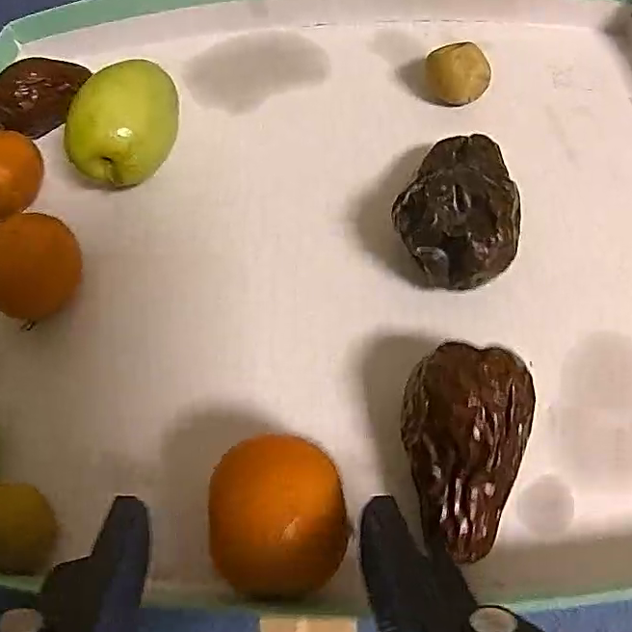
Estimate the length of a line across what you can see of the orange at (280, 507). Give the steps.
Real size ≈ 3.4 cm
Endpoints: (280, 434), (280, 600)
Apparent size = 600 - 434 = 166 px
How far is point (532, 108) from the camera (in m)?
0.191
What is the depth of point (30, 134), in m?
0.218
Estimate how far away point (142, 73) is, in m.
0.185
